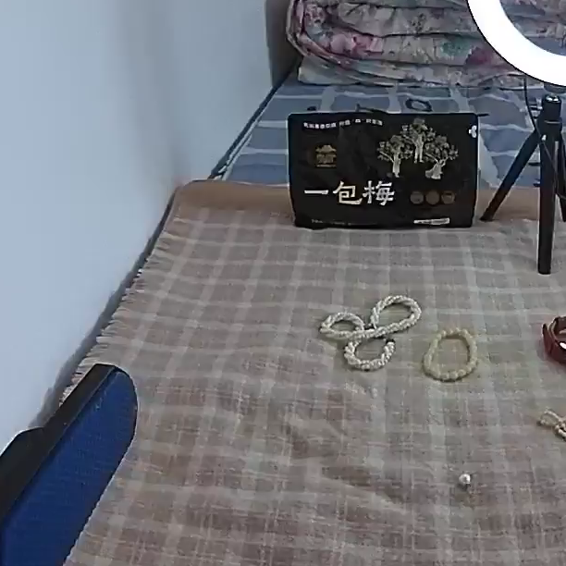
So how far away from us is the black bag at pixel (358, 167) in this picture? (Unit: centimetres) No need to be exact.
roughly 70 centimetres
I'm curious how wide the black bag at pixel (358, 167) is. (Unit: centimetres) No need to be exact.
roughly 14 centimetres
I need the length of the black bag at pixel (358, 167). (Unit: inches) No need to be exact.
roughly 9 inches
